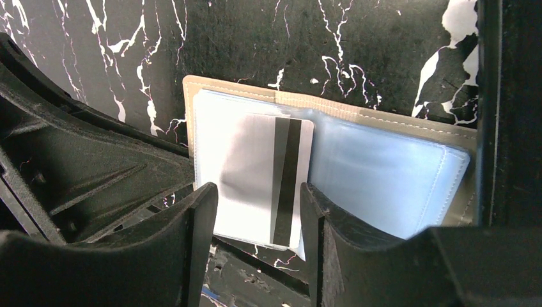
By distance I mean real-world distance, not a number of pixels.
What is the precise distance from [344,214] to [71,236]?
13.6 cm

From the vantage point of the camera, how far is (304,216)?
127mm

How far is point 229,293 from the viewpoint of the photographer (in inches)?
9.76

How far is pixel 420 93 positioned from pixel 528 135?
4.5 cm

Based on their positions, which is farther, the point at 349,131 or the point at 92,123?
the point at 92,123

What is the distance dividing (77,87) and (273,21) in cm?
18.2

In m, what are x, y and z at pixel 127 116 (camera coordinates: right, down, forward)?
(-0.109, -0.030, 0.208)

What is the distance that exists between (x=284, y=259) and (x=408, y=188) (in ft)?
0.35

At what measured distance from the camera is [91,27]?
0.617 ft

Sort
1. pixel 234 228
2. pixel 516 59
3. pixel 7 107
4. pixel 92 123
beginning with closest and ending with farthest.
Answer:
pixel 516 59, pixel 7 107, pixel 92 123, pixel 234 228

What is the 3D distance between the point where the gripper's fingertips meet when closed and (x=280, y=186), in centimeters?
1.6

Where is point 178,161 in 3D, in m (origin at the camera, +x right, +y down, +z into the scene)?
(-0.055, 0.003, 0.164)

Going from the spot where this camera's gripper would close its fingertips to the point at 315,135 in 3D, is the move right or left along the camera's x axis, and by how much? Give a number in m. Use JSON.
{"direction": "right", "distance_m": 0.030}

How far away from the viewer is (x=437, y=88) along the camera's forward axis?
113 mm

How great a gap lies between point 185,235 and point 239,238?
0.10 meters

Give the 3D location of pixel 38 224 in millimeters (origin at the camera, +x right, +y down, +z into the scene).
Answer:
(-107, 31, 126)

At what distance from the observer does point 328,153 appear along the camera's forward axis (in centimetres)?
14.0

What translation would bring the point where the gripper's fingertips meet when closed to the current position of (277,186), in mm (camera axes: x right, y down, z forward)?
(11, 0, 11)

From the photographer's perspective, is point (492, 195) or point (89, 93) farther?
point (89, 93)

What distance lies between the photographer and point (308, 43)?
0.424 feet

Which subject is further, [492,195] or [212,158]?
[212,158]

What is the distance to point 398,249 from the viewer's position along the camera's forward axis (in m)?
0.04

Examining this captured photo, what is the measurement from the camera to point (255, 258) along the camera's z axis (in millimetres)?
211

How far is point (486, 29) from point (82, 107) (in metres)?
0.18

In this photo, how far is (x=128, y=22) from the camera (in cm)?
17.2

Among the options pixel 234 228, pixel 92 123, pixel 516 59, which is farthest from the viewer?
pixel 234 228

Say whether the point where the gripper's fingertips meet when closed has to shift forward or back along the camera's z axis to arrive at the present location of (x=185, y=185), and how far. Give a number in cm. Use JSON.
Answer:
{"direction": "forward", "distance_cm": 2.2}
